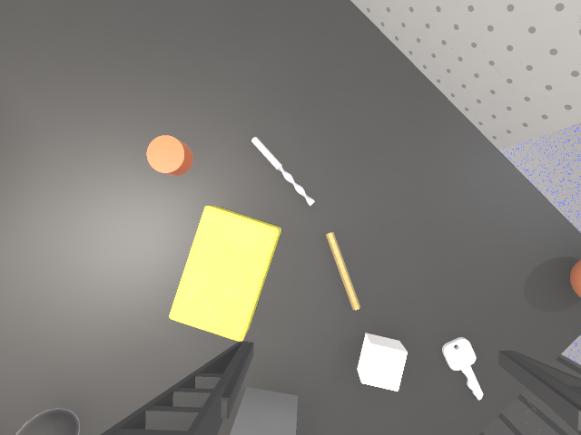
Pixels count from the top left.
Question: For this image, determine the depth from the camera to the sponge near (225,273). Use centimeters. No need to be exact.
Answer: 21 centimeters

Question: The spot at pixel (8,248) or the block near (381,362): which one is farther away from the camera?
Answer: The spot at pixel (8,248)

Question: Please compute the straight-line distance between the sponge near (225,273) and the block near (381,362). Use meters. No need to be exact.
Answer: 0.14 meters

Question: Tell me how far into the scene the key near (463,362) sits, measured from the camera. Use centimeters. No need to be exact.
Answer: 22 centimeters

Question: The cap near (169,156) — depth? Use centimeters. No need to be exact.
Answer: 23 centimeters

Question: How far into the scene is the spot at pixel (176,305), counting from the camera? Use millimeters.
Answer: 212 millimeters

